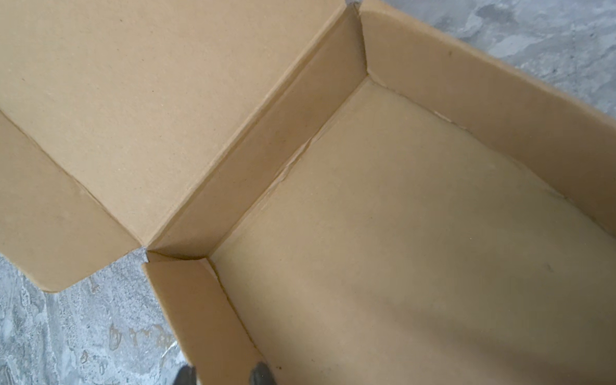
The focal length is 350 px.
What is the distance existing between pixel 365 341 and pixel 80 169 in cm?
15.4

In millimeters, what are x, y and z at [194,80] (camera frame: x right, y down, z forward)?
(-50, -46, 145)

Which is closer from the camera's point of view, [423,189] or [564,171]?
[564,171]

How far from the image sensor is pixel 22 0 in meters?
0.128

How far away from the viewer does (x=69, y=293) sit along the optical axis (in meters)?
0.248

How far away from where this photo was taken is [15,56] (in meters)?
0.131

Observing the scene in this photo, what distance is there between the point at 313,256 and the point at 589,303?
0.104m

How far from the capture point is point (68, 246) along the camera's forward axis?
14.9 cm

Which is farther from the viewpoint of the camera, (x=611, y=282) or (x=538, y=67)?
(x=538, y=67)

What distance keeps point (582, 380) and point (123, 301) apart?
0.779ft

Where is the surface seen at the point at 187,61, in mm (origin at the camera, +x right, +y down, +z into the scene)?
(-52, -53, 143)

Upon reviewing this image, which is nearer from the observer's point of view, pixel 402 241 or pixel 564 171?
pixel 564 171

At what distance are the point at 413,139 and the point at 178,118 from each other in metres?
0.114

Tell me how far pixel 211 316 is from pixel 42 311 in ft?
0.635

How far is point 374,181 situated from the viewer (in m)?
0.188

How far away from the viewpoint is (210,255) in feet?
0.683

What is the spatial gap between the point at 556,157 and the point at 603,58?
5.6 cm

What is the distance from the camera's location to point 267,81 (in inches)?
5.87

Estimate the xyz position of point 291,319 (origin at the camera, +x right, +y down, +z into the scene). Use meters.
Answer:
(-0.010, 0.062, 0.187)

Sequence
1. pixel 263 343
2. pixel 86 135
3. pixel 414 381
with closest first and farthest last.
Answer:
pixel 86 135
pixel 414 381
pixel 263 343

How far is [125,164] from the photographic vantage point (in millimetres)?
147

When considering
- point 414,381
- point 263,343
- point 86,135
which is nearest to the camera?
point 86,135

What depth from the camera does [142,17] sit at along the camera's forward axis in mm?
137
